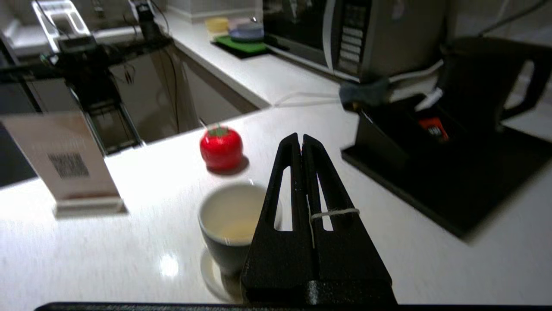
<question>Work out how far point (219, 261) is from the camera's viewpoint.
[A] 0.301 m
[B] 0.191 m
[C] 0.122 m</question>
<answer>A</answer>
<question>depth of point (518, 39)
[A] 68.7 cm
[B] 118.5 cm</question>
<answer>A</answer>
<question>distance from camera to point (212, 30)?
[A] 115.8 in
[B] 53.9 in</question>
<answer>B</answer>
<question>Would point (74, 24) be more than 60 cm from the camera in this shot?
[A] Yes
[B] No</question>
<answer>A</answer>
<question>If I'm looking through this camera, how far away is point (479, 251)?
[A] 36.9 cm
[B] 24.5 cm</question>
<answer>A</answer>
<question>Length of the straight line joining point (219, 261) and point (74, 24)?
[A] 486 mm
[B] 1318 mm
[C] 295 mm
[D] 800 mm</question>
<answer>B</answer>
